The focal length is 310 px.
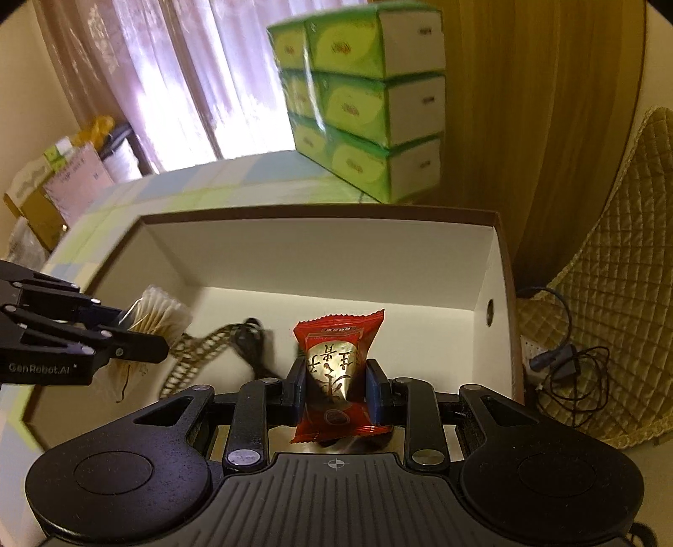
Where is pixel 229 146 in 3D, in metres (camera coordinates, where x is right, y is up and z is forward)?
(-0.518, 0.724, 1.365)

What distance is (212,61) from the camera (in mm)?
1023

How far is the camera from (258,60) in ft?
3.449

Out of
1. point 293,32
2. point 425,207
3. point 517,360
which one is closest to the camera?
point 517,360

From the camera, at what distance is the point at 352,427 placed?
0.401ft

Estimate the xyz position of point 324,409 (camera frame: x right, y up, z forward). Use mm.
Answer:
(-4, -47, 121)

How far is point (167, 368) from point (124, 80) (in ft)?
5.402

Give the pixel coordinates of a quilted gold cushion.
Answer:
[618,303]

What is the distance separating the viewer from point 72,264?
47.5 cm

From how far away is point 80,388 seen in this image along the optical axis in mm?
215

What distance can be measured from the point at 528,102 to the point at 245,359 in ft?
1.883

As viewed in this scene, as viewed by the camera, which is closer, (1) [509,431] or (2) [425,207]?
(1) [509,431]

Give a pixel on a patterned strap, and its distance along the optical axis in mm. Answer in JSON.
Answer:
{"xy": [197, 349], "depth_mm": 302}

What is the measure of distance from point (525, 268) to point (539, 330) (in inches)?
6.88

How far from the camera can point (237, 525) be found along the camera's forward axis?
3.9 cm

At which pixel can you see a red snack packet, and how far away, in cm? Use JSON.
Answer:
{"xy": [338, 378], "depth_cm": 12.2}

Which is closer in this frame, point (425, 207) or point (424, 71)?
point (425, 207)

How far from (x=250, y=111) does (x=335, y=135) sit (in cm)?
112.8

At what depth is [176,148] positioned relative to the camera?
1377mm

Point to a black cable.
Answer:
(252, 349)

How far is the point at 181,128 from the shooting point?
4.199 ft
